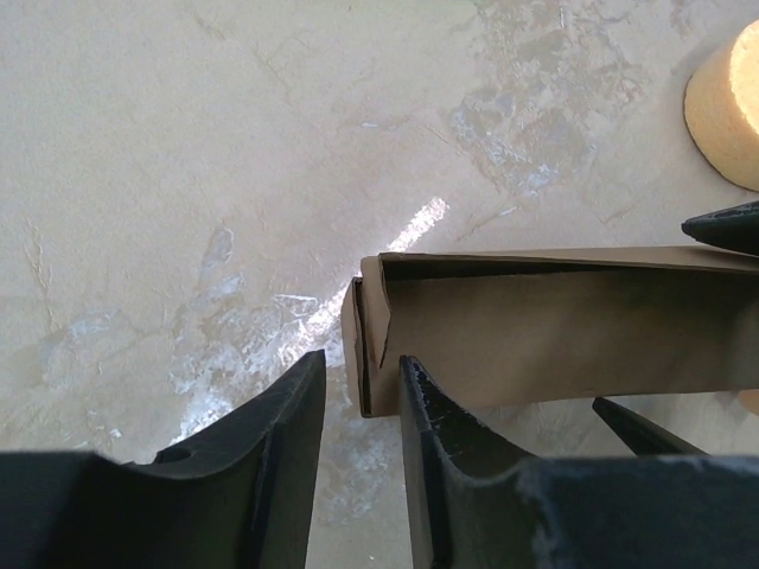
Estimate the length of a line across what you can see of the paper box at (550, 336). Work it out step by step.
Real size ~ 5.5 cm
Opposite edges: (549, 250), (552, 399)
Size in the image = sqrt((552 - 549)**2 + (399 - 250)**2) = 149 px
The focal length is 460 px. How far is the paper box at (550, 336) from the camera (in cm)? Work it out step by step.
Depth = focal length * real size / size in the image = 460 * 5.5 / 149 = 17.0 cm
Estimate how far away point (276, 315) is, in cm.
25.3
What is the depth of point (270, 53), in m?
0.28
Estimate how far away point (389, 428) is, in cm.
24.8
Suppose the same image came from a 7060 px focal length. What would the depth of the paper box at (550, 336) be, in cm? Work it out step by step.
Depth = focal length * real size / size in the image = 7060 * 5.5 / 149 = 260.6 cm
